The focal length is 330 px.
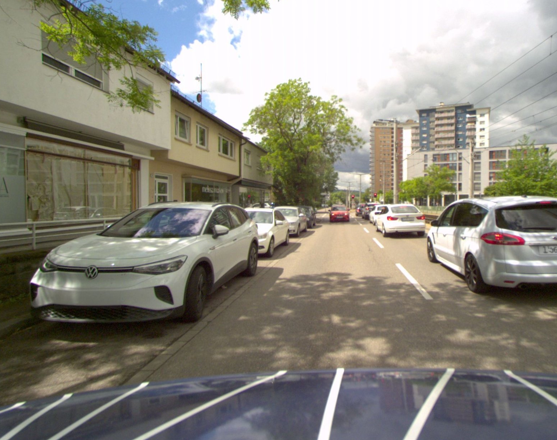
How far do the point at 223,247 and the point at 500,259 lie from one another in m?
4.34

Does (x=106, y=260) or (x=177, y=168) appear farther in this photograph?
(x=177, y=168)

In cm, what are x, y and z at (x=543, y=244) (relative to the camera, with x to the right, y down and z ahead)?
(368, 35, 394)

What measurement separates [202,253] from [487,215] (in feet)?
14.5

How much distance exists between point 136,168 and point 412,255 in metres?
11.8

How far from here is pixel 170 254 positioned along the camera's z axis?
15.4 feet

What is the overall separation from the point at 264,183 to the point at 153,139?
64.6 ft

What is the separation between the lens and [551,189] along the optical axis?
24.6 m

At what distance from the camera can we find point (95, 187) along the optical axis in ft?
40.0

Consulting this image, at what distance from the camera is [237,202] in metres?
26.3

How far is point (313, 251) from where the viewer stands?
1165 cm

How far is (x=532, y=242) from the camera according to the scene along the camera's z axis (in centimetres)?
407

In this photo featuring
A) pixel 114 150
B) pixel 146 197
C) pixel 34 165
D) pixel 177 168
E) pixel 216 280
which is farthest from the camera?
pixel 177 168

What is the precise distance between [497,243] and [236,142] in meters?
21.9

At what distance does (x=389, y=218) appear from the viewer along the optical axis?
13.4m

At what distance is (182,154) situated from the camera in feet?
55.1

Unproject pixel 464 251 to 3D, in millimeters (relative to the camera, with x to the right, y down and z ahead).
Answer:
(3262, 566, 5243)

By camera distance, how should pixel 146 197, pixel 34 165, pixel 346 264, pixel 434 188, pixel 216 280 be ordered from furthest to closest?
pixel 434 188 → pixel 146 197 → pixel 34 165 → pixel 346 264 → pixel 216 280

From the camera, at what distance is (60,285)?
4.21m

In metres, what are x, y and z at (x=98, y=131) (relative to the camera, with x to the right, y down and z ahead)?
(-5.43, -2.78, 11.36)

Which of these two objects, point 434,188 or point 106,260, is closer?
point 106,260

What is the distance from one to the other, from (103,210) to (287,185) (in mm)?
19220
